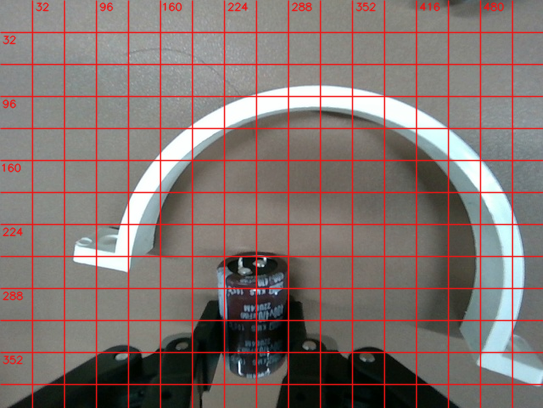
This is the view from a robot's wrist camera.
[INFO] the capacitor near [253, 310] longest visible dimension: 0.053 metres
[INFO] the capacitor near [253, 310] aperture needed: 0.027 metres
